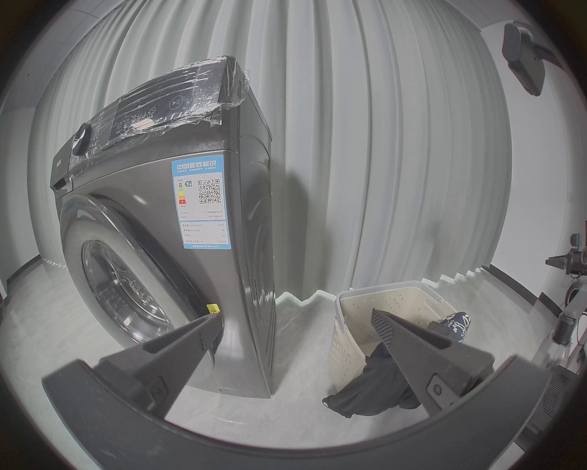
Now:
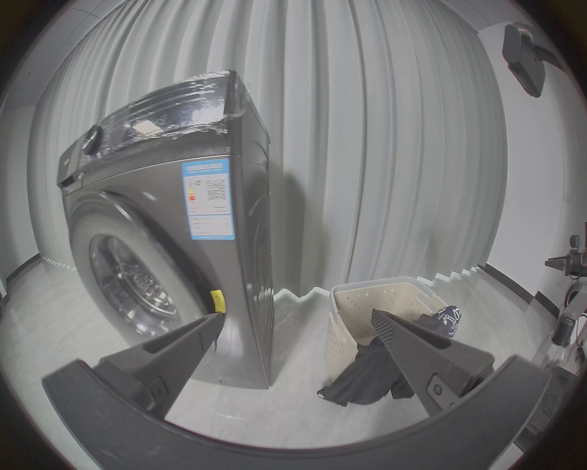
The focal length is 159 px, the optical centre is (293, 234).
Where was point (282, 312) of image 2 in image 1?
[285, 317]
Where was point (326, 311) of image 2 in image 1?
[330, 316]
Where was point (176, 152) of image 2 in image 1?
[164, 149]
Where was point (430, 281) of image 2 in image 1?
[435, 283]
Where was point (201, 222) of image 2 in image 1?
[193, 229]
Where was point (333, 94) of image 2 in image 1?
[337, 91]
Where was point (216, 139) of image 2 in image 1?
[209, 132]
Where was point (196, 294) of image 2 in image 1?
[189, 309]
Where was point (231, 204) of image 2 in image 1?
[227, 208]
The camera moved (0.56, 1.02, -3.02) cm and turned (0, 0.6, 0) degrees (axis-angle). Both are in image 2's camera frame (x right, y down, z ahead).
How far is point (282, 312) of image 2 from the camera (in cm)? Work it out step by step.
In image 1: (285, 317)
Lens distortion: too large to triangulate
Estimated depth ≈ 82.8 cm
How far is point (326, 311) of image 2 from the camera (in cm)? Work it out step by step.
In image 1: (330, 316)
Lens distortion: too large to triangulate
Estimated depth ≈ 83.5 cm
